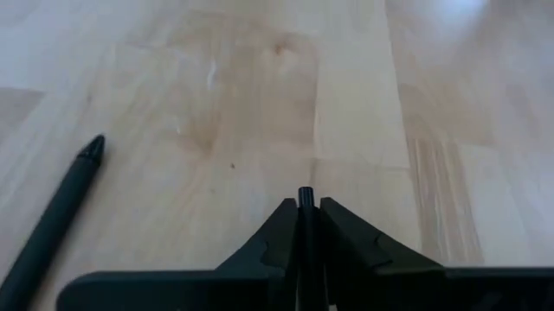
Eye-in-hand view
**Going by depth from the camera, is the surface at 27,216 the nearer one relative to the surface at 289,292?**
no

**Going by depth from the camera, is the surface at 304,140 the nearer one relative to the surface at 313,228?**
no

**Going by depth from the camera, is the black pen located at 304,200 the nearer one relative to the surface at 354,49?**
yes

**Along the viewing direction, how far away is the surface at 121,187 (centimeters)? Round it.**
12

